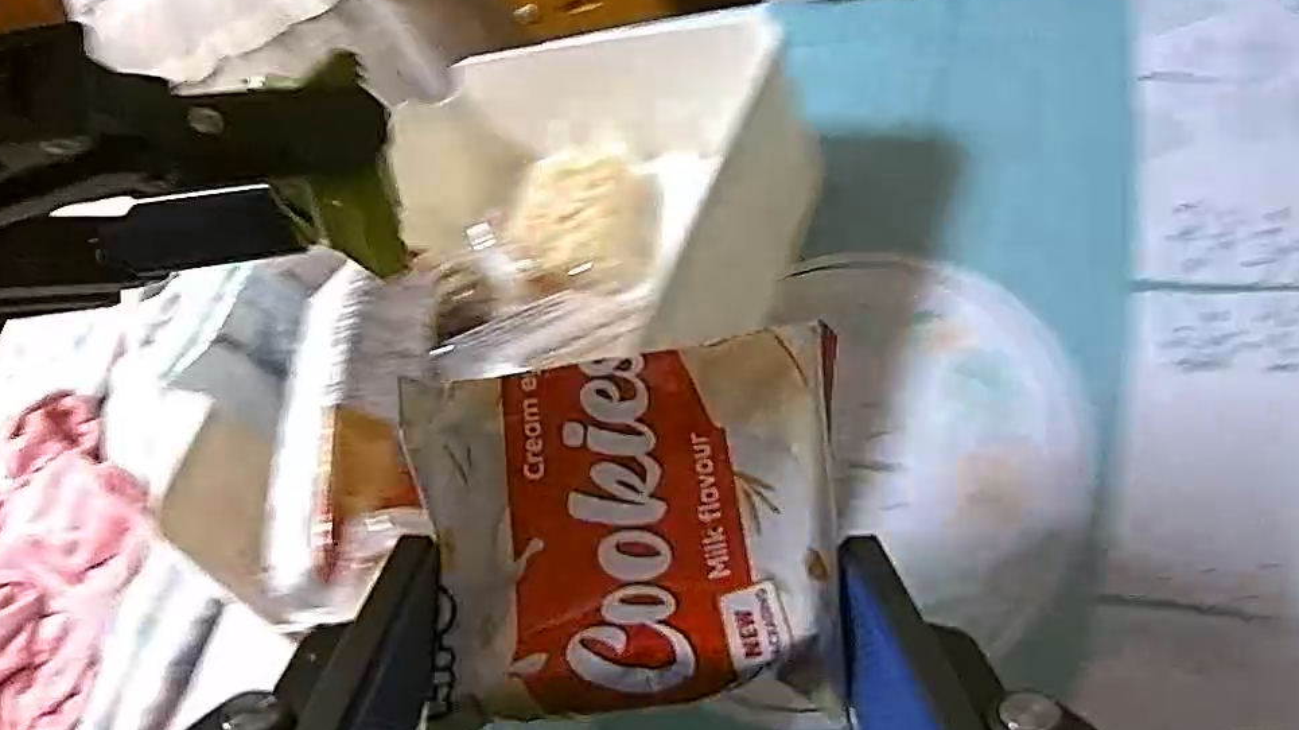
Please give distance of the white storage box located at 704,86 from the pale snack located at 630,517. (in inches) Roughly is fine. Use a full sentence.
The direct distance between the white storage box located at 704,86 and the pale snack located at 630,517 works out to 13 inches.
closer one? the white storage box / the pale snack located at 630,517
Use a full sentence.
In the depth comparison of the white storage box and the pale snack located at 630,517, the closer one is the pale snack.
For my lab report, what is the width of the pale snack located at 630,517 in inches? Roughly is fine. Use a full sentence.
The true width of the pale snack located at 630,517 is 2 inches.
